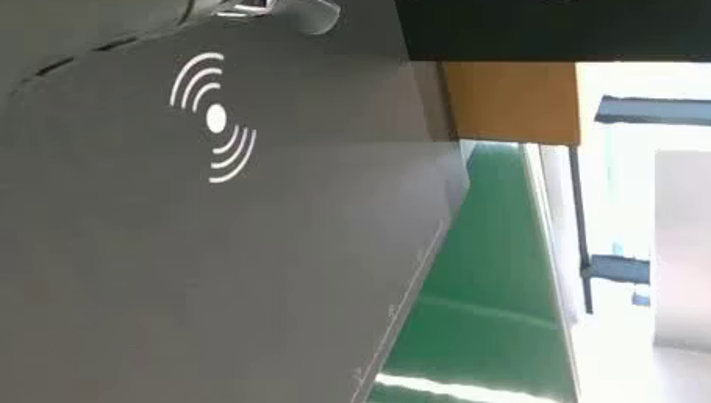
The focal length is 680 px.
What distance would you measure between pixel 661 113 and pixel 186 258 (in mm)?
2822

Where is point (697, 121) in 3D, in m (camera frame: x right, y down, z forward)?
(1.400, -0.328, 2.620)

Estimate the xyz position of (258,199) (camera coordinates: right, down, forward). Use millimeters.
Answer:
(-42, -2, 306)

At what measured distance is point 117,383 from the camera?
24.1 cm

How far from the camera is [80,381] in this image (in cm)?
22.8

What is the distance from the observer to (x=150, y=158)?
25.0 cm

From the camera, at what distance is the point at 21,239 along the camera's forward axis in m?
0.207

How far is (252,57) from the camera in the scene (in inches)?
11.61

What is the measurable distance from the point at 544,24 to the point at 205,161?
0.203 meters

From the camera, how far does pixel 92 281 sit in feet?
0.756

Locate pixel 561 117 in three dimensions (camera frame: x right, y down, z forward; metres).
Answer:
(0.155, -0.063, 0.492)

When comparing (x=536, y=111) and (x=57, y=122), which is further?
(x=536, y=111)

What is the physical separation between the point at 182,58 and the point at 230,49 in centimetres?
2.8

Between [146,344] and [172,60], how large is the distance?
104 mm

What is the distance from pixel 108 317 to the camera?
237 millimetres

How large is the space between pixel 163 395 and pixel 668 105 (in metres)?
2.855

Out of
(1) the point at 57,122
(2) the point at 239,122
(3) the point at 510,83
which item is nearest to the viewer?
(1) the point at 57,122

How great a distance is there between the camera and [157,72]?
24.9 centimetres

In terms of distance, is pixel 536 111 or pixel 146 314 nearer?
pixel 146 314

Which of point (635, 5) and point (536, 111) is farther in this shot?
point (536, 111)

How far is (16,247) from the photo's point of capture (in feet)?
0.675

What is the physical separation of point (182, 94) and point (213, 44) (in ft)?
0.089

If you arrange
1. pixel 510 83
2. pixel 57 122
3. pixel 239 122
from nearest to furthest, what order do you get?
pixel 57 122
pixel 239 122
pixel 510 83
